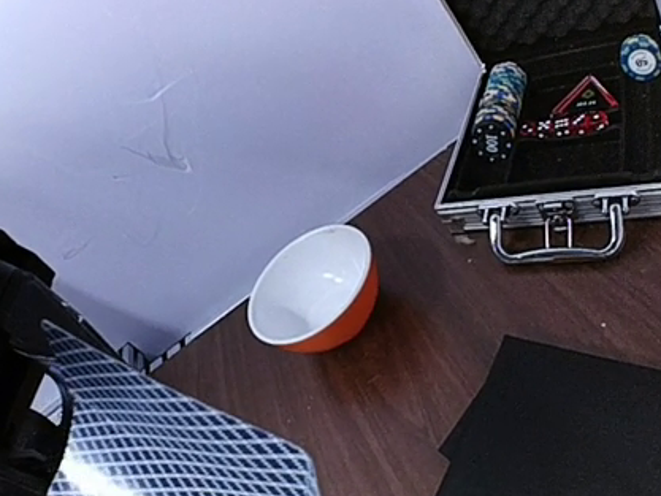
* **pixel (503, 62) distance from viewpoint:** 51.2 centimetres.
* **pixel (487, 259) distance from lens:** 41.1 centimetres.
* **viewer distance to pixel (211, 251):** 60.7 centimetres.
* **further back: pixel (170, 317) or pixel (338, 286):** Pixel (170, 317).
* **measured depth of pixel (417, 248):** 46.6 centimetres.
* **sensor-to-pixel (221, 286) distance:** 63.5 centimetres.
